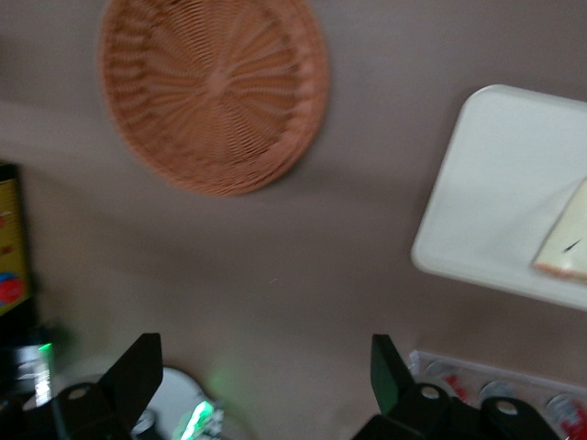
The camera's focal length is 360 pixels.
how far between the basket @ (215, 91) and the sandwich @ (565, 243)
Give it in centimetres. Just the number. 52.6
So how far is the tray @ (495, 183) from the spot at (475, 276) (centimetres)? Just the number. 14.3
Camera-to-tray @ (495, 183) range (centimetres)? Just the number. 48.1
The basket @ (215, 91) is how far from the camera (centimetres)? Just the number. 48.5
